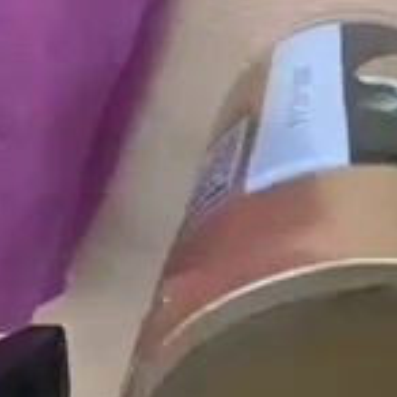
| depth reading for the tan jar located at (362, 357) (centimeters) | 9 |
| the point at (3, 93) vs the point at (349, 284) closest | point at (349, 284) |
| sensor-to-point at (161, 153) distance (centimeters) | 20 |
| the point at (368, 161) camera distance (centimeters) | 10 |
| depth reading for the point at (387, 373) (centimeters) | 9 |
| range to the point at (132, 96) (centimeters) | 20 |
